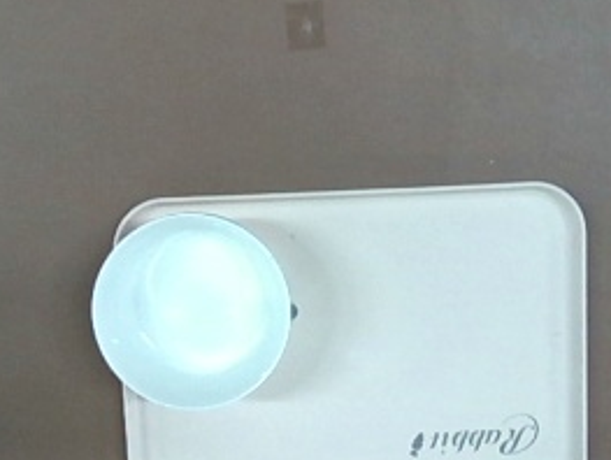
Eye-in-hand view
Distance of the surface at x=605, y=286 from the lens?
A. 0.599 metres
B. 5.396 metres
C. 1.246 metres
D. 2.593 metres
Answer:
A. 0.599 metres
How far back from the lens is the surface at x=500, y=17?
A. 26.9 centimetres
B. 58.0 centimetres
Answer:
B. 58.0 centimetres
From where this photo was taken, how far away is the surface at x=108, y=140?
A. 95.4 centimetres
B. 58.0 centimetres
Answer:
B. 58.0 centimetres
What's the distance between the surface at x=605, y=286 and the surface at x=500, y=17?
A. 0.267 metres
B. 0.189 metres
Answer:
B. 0.189 metres
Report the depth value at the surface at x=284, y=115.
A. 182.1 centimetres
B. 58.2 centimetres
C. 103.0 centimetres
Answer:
B. 58.2 centimetres
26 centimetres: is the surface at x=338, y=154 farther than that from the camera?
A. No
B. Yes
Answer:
B. Yes
